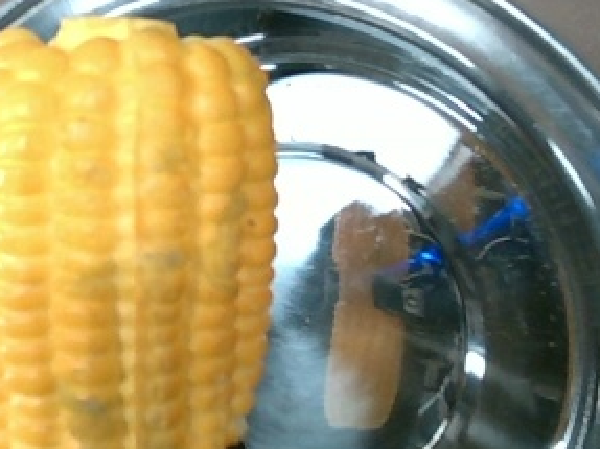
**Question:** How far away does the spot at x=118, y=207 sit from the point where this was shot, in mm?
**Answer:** 108

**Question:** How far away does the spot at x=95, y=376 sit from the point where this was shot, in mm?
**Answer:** 112

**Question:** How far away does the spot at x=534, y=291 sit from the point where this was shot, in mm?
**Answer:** 266

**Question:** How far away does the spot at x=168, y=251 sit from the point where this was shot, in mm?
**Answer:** 111

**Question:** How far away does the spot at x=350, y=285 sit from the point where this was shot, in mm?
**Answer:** 301

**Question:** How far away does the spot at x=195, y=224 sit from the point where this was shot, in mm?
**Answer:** 113

